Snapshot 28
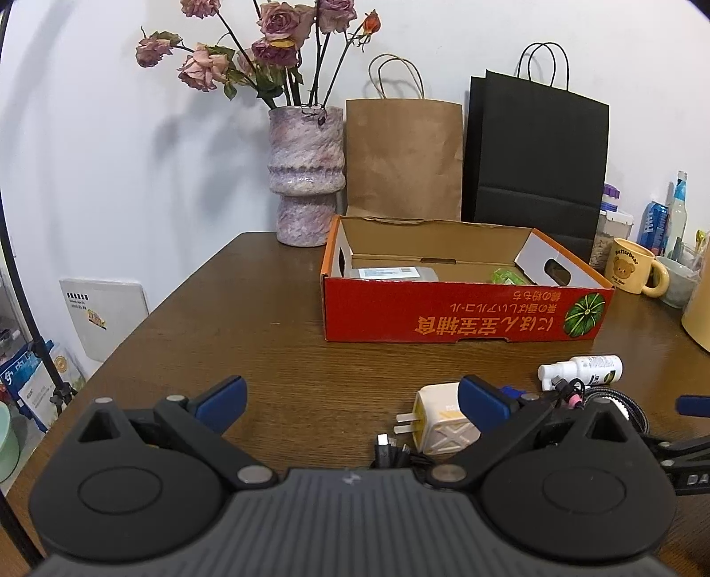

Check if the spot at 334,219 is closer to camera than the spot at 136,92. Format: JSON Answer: {"estimate": true}
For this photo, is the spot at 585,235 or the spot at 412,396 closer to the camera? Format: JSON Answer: {"estimate": "spot at 412,396"}
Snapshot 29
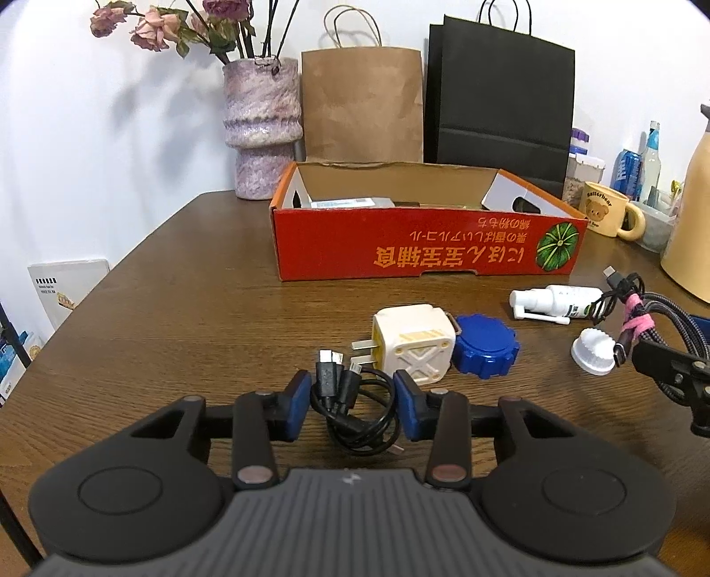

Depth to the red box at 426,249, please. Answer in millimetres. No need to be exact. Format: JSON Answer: {"estimate_mm": 294}
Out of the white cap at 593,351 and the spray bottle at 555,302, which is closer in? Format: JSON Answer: {"estimate": "white cap"}
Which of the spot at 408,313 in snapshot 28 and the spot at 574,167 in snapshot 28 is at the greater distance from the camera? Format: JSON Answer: {"estimate": "spot at 574,167 in snapshot 28"}
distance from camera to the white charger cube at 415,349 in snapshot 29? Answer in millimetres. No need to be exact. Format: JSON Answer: {"estimate_mm": 180}
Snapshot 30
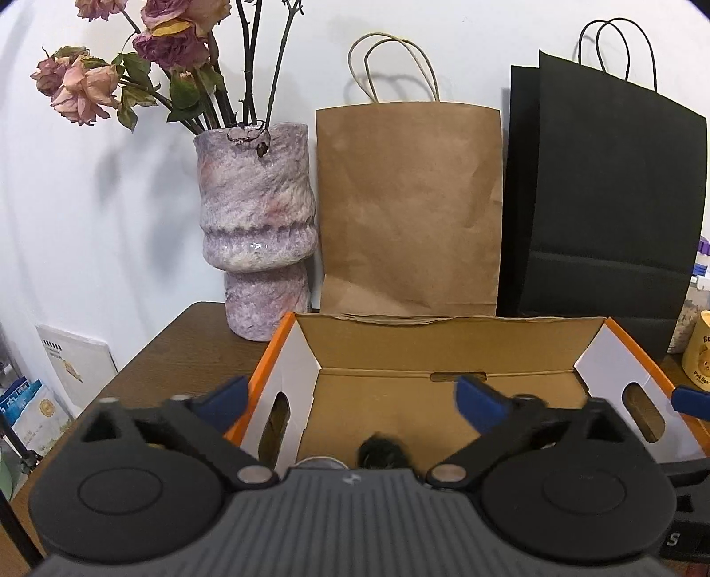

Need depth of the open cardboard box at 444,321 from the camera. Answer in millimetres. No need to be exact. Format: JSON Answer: {"estimate_mm": 292}
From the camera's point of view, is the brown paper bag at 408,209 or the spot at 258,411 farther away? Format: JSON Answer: {"estimate": "brown paper bag at 408,209"}
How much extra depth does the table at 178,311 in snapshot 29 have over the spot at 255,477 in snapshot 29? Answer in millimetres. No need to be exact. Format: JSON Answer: {"estimate_mm": 205}
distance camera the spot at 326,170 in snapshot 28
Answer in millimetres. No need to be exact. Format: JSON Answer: {"estimate_mm": 507}
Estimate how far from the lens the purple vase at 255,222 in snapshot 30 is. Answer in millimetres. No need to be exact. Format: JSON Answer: {"estimate_mm": 304}
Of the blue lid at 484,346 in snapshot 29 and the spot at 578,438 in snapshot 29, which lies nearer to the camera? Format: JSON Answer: {"estimate": "spot at 578,438 in snapshot 29"}
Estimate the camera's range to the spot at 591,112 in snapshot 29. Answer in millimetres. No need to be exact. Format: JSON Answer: {"estimate_mm": 512}
